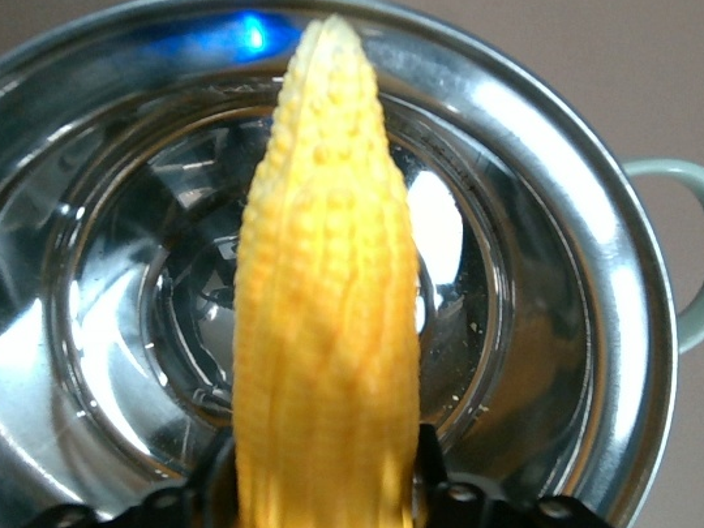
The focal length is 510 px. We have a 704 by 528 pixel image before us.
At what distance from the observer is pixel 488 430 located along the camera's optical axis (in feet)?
0.68

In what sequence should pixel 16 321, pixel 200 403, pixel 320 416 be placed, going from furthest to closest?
pixel 200 403
pixel 16 321
pixel 320 416

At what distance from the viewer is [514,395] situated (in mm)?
200

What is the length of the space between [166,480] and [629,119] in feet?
0.95

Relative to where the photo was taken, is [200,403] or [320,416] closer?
[320,416]

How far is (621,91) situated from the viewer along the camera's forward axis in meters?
0.26

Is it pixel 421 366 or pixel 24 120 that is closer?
pixel 24 120

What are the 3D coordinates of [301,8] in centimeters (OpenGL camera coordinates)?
(-1.2, 6.3, -12.3)

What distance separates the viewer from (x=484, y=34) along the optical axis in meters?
0.25

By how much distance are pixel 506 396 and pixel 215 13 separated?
0.17 m

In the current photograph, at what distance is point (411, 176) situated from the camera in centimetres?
20.6

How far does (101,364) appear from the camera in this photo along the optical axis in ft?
0.68

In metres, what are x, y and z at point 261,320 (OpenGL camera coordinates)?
(-0.022, -0.014, -0.123)

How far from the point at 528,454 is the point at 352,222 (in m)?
0.13

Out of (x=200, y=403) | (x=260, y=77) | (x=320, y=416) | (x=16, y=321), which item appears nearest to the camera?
(x=320, y=416)

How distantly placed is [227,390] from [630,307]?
0.17 metres

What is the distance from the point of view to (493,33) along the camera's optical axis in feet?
0.81

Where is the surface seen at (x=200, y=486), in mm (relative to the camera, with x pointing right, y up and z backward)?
(-36, -54, -122)

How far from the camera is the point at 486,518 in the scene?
10.7 cm

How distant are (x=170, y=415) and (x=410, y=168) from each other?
148 mm

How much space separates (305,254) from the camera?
0.12m

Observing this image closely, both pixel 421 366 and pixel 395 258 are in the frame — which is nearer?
pixel 395 258

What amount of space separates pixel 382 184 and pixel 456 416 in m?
0.13
